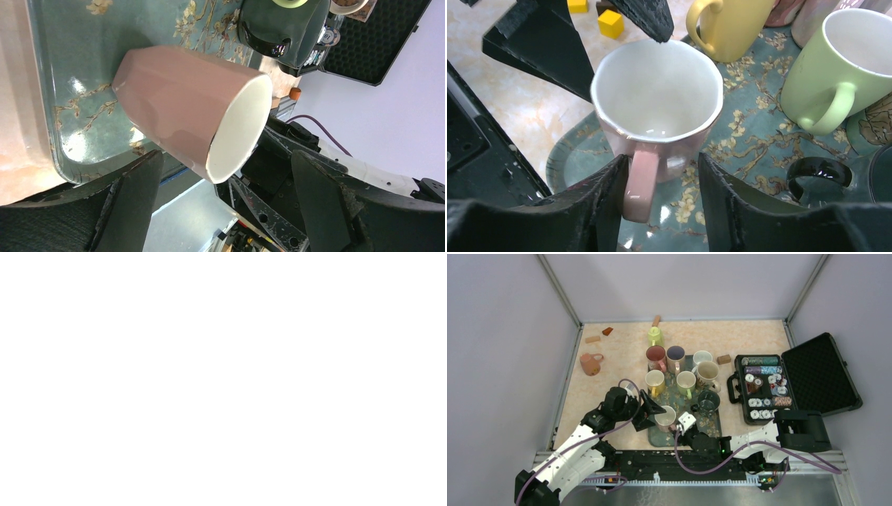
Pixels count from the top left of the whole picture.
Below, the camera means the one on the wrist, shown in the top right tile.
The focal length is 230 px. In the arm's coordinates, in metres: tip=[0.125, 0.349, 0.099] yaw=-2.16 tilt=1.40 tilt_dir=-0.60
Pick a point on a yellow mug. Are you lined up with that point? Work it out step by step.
Yellow mug: at (731, 27)
Where the gripper would land if it went straight down: (663, 158)
Offset right in the image ≈ 0.071 m
Offset up in the image ≈ 0.160 m
Image right, in the arm's axes = (cos(yaw), sin(yaw)) = (cos(-2.16), sin(-2.16)) = (-0.556, -0.831)
Image up, in the arm's axes = (-sin(yaw), cos(yaw)) = (0.831, -0.556)
Move = offset right × image right + offset up × image up = 0.071 × (-0.556, -0.831) + 0.160 × (0.831, -0.556) = (0.093, -0.148) m
Goal = tip + move = (0.125, 0.349) + (0.093, -0.148) = (0.218, 0.201) m
Distance to move = √(0.093² + (-0.148)²) = 0.175 m
Lined up (within 0.02 m)? 0.175 ≥ 0.02, so no
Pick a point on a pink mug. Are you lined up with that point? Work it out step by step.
Pink mug: at (657, 89)
Where the gripper would land if it went straight down: (663, 158)
Offset right in the image ≈ -0.005 m
Offset up in the image ≈ 0.053 m
Image right, in the arm's axes = (cos(yaw), sin(yaw)) = (cos(-2.16), sin(-2.16)) = (-0.556, -0.831)
Image up, in the arm's axes = (-sin(yaw), cos(yaw)) = (0.831, -0.556)
Move = offset right × image right + offset up × image up = -0.005 × (-0.556, -0.831) + 0.053 × (0.831, -0.556) = (0.047, -0.025) m
Goal = tip + move = (0.125, 0.349) + (0.047, -0.025) = (0.172, 0.324) m
Distance to move = √(0.047² + (-0.025)²) = 0.053 m
Lined up (within 0.02 m)? 0.053 ≥ 0.02, so no
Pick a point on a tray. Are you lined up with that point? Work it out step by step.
Tray: at (751, 152)
Where the gripper would land if it went straight down: (663, 158)
Offset right in the image ≈ 0.095 m
Offset up in the image ≈ 0.043 m
Image right, in the arm's axes = (cos(yaw), sin(yaw)) = (cos(-2.16), sin(-2.16)) = (-0.556, -0.831)
Image up, in the arm's axes = (-sin(yaw), cos(yaw)) = (0.831, -0.556)
Move = offset right × image right + offset up × image up = 0.095 × (-0.556, -0.831) + 0.043 × (0.831, -0.556) = (-0.017, -0.103) m
Goal = tip + move = (0.125, 0.349) + (-0.017, -0.103) = (0.108, 0.246) m
Distance to move = √((-0.017)² + (-0.103)²) = 0.104 m
Lined up (within 0.02 m)? 0.104 ≥ 0.02, so no
